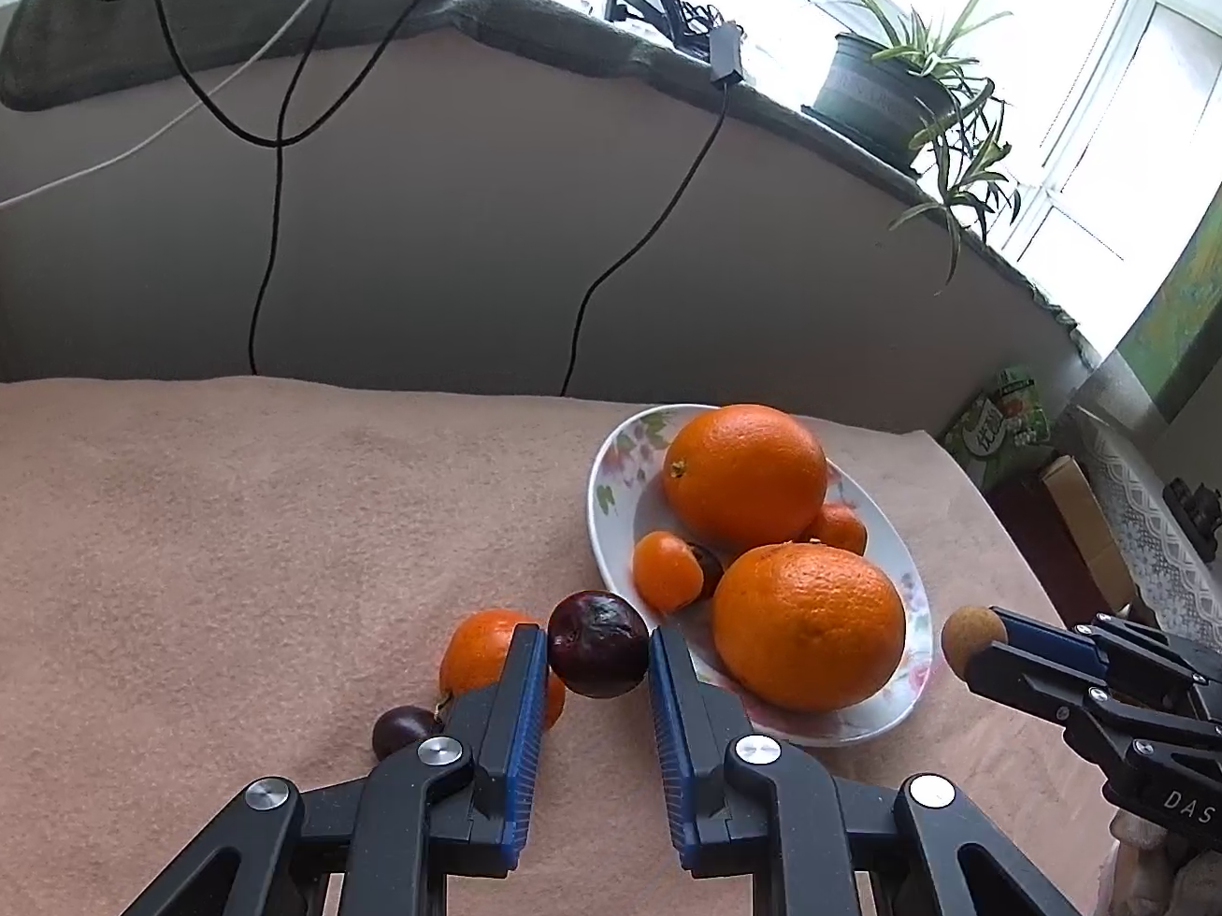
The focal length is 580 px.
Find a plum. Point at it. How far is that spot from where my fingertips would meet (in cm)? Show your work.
Where the fingertips would meet: pixel (598, 643), depth: about 13.1 cm
Plum: pixel (598, 641), depth: about 11.7 cm
Ahead = object depth - fingertip depth = 11.7 - 13.1 = -1.4 cm
Right of the fingertips: about 0.0 cm
Down from the fingertips: about -0.4 cm
Distance = sqrt(ahead^2 + right^2 + down^2) = sqrt((-1.4)^2 + 0.0^2 + (-0.4)^2) = 1.5 cm
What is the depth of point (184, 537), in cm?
16.7
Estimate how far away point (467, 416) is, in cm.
26.9
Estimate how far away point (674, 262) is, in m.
0.423
